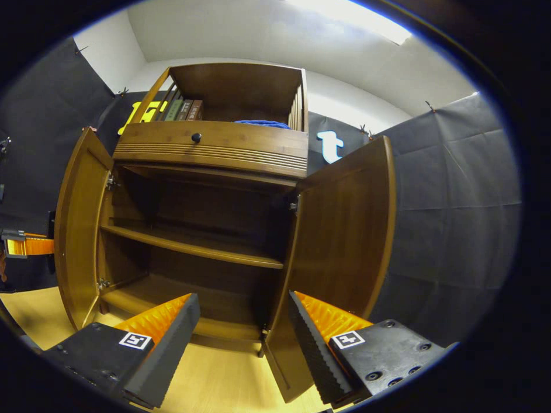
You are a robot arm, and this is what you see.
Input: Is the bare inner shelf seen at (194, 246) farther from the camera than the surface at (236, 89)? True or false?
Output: false
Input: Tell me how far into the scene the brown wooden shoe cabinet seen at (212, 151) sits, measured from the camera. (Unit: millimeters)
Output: 424 millimeters
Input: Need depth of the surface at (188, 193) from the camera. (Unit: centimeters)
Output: 73.8 centimeters
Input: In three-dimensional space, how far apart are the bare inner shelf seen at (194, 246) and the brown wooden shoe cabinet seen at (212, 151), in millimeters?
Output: 281 millimeters
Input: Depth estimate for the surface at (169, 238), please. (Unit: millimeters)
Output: 473 millimeters
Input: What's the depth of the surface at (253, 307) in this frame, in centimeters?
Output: 65.4 centimeters
